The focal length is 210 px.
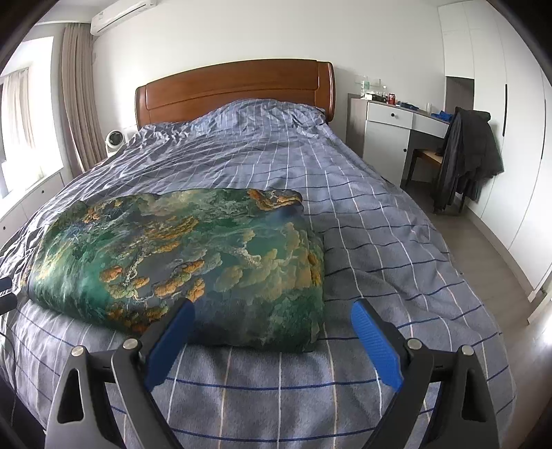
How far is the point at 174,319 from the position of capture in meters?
0.09

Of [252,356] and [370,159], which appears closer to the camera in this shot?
[252,356]

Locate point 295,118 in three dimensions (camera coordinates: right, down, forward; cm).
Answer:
(15.6, -77.3, 120.4)

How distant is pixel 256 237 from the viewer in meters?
0.25

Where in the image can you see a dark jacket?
(469, 155)

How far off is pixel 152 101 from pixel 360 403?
2295 mm

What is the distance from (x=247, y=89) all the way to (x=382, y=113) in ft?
3.58

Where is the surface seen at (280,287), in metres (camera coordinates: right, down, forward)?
(0.009, 0.045, 0.196)

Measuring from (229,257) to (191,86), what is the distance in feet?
6.27

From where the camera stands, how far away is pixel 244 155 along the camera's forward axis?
0.76 m

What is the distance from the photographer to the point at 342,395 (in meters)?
0.15

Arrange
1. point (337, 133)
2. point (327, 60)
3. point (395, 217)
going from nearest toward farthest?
point (395, 217) → point (327, 60) → point (337, 133)

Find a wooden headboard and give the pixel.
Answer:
[234,90]

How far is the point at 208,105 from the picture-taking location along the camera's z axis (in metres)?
1.50

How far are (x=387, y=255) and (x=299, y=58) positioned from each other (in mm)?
1839

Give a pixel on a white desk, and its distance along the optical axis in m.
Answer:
(390,131), 1.297 m

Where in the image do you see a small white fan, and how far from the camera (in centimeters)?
(114,141), 161.6 centimeters

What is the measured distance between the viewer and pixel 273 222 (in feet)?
0.91

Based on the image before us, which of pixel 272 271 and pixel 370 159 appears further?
pixel 370 159

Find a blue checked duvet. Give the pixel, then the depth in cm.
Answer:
[362,214], 38.5 cm

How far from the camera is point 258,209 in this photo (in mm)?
311

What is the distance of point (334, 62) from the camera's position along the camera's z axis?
133.6cm
